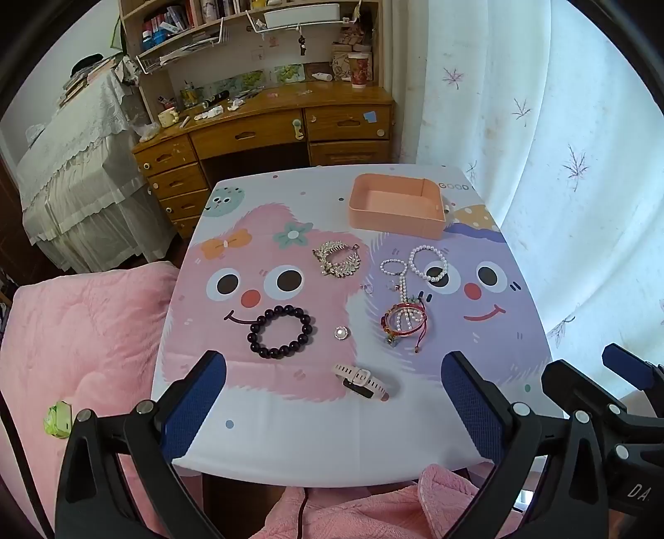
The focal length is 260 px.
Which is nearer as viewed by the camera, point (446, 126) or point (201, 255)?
point (201, 255)

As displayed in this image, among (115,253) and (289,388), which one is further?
(115,253)

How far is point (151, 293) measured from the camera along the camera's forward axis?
1.926ft

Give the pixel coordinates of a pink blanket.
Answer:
(83, 353)

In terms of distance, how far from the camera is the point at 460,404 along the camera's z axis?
0.280 ft

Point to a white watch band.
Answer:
(360, 382)

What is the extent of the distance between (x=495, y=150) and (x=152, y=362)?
3.076 feet

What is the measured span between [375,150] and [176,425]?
1104mm

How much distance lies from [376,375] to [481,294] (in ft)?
0.742

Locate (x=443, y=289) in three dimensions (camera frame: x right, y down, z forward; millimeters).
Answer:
(184, 13, 388)

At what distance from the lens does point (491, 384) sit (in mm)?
76

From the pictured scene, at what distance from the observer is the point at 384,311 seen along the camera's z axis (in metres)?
0.375

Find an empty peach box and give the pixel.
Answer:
[396, 207]

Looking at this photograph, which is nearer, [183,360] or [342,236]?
[183,360]

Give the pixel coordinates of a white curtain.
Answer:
(560,166)

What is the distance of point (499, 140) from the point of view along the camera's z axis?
378mm

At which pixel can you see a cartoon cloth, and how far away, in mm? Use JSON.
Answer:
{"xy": [291, 435], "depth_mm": 284}

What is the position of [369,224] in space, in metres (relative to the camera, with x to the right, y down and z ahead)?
(0.071, -0.105, 0.459)

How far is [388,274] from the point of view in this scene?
41.2 cm

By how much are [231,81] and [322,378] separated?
155.4 cm

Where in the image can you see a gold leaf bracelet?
(338,259)

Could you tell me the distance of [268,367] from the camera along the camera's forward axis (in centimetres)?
33.9

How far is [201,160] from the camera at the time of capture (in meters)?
0.952
